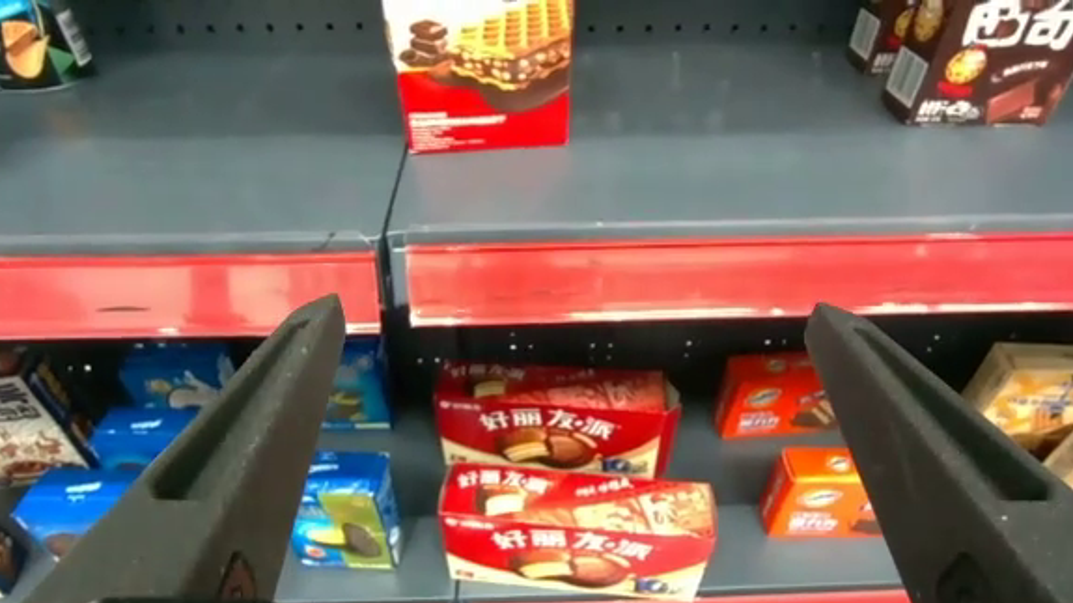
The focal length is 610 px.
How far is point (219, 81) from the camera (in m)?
0.447
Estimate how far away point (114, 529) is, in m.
0.070
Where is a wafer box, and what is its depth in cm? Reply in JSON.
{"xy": [478, 49], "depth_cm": 32.4}
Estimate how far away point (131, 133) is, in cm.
38.8
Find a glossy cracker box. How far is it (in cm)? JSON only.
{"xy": [590, 532], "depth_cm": 51.2}
